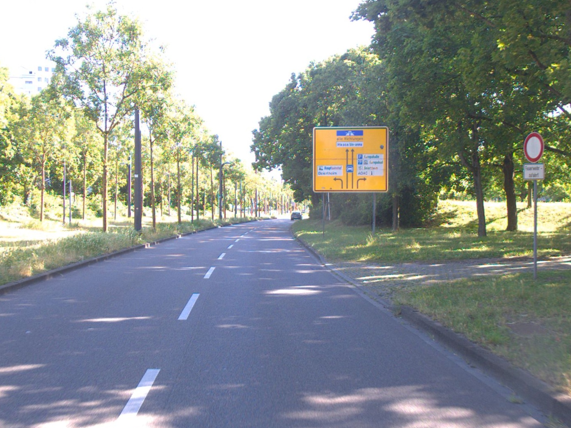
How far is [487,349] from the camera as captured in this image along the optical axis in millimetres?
7014

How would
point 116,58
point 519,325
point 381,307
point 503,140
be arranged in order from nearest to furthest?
point 519,325, point 381,307, point 116,58, point 503,140

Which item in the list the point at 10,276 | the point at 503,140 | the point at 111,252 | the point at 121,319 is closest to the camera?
the point at 121,319

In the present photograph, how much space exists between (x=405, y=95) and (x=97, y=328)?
16718 millimetres

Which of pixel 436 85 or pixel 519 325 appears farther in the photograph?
pixel 436 85

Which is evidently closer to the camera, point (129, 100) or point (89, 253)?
point (89, 253)

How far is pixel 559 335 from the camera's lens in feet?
25.3

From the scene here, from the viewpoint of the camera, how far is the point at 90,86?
23.5 metres

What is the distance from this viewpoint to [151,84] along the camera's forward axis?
86.6 feet

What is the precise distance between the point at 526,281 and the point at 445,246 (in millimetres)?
9844

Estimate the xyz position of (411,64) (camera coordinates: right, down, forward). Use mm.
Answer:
(4073, -4637, 21656)

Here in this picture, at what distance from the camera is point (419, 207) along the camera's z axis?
4120 cm

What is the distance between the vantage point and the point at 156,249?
24772mm

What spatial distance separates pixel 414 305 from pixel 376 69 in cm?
2787

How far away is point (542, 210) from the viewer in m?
42.3

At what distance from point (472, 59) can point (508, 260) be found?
217 inches

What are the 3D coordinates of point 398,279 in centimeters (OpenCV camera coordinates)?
(251, 139, 1489)

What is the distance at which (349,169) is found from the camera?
3152 cm

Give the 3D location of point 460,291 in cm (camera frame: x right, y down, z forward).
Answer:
(304, 128, 1165)

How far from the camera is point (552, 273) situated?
1439 cm

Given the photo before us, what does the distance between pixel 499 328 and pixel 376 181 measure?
2377 centimetres

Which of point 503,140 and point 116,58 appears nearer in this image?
point 116,58

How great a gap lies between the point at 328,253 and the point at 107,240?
7308 millimetres
